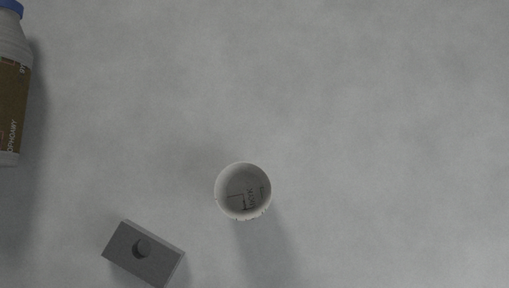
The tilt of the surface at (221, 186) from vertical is 9 degrees.
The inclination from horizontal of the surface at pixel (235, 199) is 0 degrees.
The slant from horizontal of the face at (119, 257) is 0 degrees.
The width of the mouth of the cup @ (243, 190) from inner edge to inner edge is 6 centimetres.
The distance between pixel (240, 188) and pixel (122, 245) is 14 centimetres.
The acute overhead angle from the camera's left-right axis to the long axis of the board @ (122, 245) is 28 degrees.
